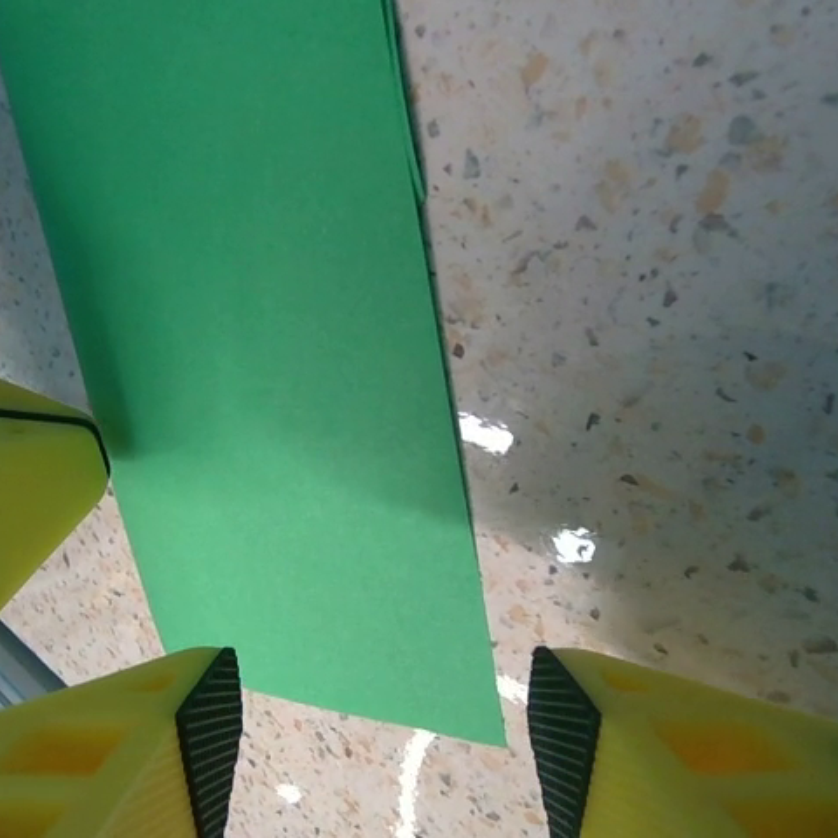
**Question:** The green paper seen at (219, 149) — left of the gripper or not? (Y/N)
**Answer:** Y.

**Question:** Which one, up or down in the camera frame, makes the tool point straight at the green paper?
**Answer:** up

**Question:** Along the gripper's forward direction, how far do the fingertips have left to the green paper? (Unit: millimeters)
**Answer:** 62

